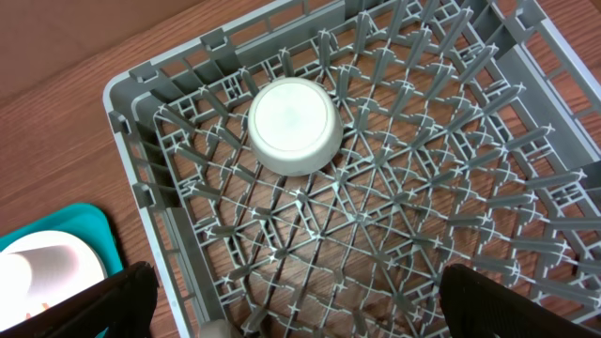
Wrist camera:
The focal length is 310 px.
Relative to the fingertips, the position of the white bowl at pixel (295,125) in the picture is higher.
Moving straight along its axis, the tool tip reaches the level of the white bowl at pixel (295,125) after 25.1 cm.
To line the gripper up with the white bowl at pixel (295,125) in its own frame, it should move 0.4 cm left and 2.5 cm down.
